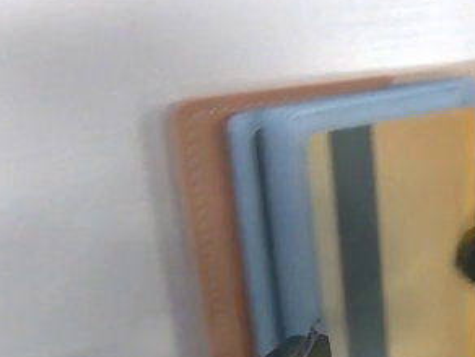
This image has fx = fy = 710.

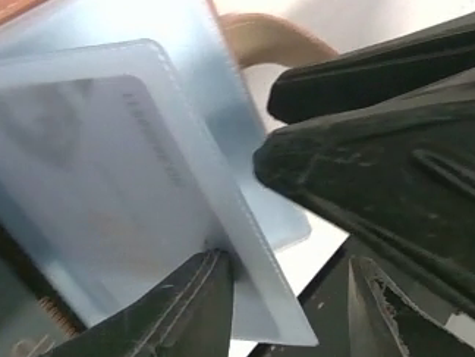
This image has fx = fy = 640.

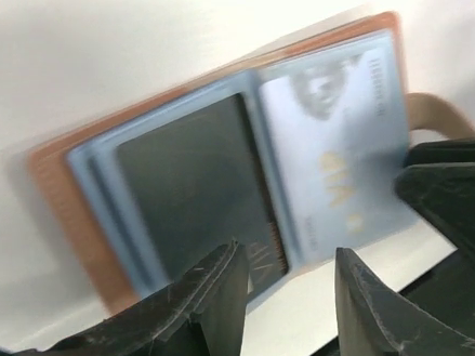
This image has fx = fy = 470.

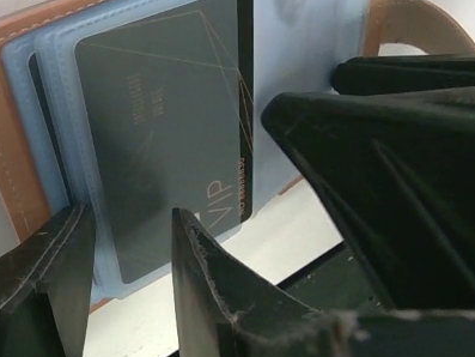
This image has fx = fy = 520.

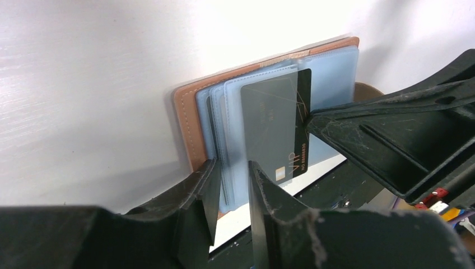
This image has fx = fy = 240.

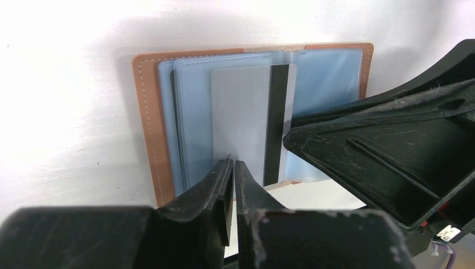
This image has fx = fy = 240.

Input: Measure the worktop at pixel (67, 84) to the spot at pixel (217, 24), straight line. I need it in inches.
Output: 3.1 inches
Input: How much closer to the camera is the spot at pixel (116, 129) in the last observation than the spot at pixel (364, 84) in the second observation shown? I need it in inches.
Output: 2.0 inches
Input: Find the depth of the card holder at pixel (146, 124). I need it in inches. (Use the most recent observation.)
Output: 5.2 inches
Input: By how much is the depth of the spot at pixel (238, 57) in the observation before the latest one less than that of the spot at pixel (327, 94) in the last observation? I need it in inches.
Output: 1.0 inches
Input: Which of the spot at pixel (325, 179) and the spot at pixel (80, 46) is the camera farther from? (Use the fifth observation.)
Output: the spot at pixel (325, 179)
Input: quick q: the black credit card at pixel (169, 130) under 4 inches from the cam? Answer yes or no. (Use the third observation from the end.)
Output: no
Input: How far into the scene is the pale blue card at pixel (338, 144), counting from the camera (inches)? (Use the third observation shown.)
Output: 8.0 inches
